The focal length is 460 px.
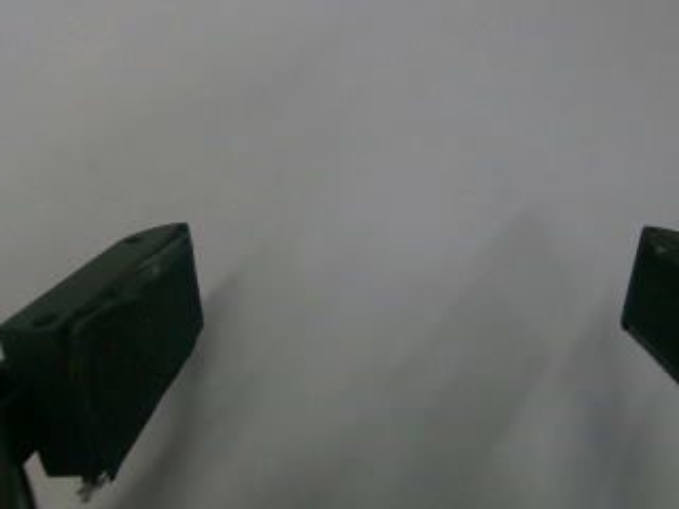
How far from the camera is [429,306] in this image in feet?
0.383

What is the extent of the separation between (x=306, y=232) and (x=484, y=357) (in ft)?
0.183

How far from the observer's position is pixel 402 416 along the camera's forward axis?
0.349 ft

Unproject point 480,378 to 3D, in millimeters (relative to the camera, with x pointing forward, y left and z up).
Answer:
(110, -35, -30)

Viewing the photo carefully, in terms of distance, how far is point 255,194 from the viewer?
12.7cm

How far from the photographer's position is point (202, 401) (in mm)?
107

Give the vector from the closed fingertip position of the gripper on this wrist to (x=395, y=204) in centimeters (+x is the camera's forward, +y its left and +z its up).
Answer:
(2.0, -0.1, 0.9)

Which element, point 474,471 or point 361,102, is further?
point 361,102

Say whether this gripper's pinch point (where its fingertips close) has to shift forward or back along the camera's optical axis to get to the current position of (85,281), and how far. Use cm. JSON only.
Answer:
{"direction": "back", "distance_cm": 3.4}

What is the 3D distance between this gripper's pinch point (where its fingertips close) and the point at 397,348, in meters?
0.028

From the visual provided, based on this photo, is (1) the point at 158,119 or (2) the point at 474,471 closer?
(2) the point at 474,471

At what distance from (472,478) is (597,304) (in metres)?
0.057

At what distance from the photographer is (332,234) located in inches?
4.84

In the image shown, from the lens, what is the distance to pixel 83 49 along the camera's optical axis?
14.2 cm

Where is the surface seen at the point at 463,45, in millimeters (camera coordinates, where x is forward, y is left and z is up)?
(149, -41, 69)

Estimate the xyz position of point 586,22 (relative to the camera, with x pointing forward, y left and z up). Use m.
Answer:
(0.156, -0.088, 0.083)

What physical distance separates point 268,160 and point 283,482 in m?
0.082

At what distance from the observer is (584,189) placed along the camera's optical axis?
0.431ft

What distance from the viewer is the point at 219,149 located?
0.131 m

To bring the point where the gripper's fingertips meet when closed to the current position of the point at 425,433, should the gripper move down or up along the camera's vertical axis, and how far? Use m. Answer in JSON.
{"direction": "down", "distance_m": 0.046}

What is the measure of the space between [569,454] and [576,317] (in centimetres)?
3.4

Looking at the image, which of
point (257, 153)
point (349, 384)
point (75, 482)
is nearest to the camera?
point (75, 482)

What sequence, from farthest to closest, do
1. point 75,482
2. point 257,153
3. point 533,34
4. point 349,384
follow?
point 533,34, point 257,153, point 349,384, point 75,482

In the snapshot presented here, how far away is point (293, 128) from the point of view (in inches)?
5.30

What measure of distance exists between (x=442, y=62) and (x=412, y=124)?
2.7cm

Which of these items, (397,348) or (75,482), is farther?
(397,348)

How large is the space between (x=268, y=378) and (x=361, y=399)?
0.88 inches
